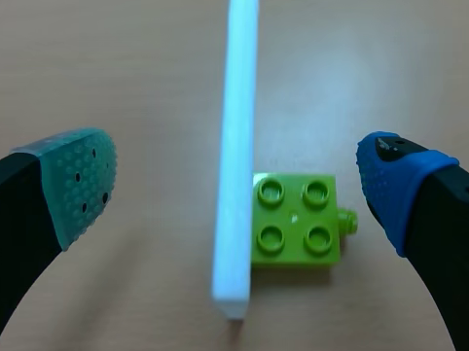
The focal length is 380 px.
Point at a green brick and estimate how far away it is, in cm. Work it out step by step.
Pixel: (295, 219)
Edge pixels: (304, 173), (304, 265)
Size in pixels = 265 − 173 = 92 px
Physical size ≈ 3.4 cm
Depth = focal length × physical size ÷ size in pixels = 380 × 3.4 ÷ 92 = 14.0 cm
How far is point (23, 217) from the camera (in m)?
0.088
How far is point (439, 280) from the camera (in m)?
0.091
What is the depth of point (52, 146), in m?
0.097
